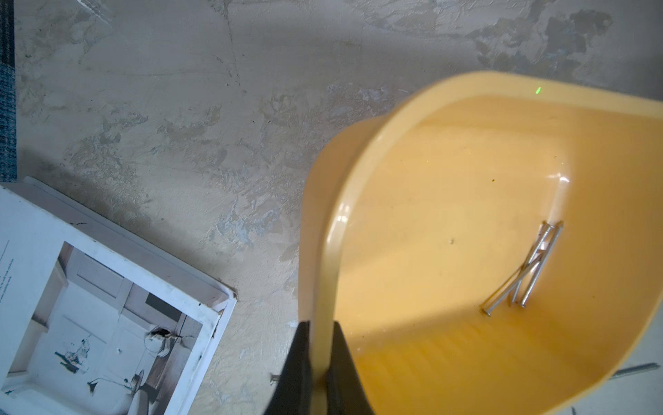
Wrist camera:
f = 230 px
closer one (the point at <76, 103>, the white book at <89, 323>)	the white book at <89, 323>
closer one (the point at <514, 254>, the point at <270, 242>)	the point at <514, 254>
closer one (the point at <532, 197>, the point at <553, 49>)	the point at <532, 197>
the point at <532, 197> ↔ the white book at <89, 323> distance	15 inches
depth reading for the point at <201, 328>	8 inches
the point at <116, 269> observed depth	8 inches
